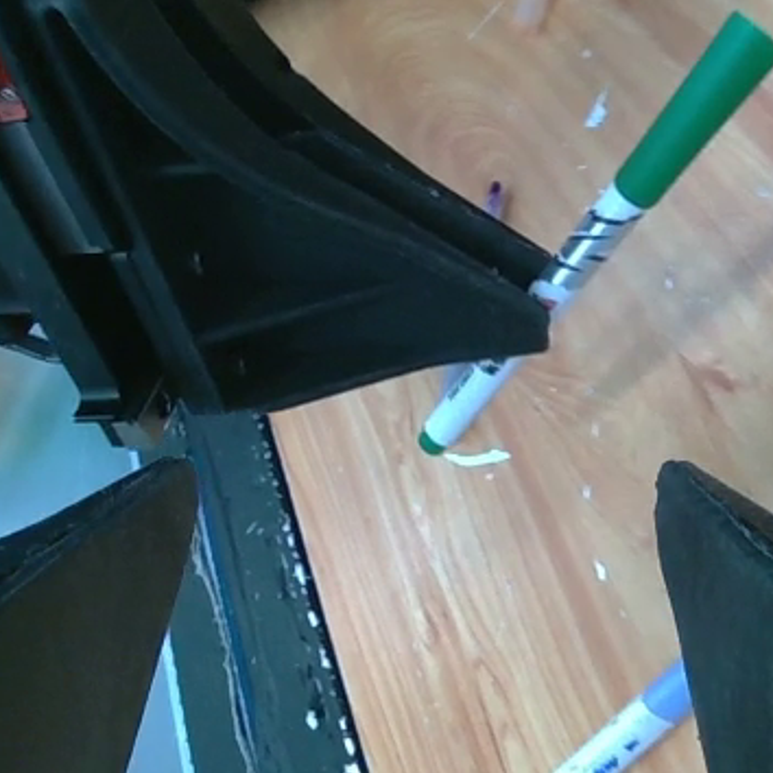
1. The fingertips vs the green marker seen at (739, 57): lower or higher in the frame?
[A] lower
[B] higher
[A]
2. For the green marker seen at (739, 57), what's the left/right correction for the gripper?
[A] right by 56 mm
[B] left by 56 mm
[A]
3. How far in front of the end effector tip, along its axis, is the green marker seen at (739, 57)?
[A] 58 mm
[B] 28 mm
[A]
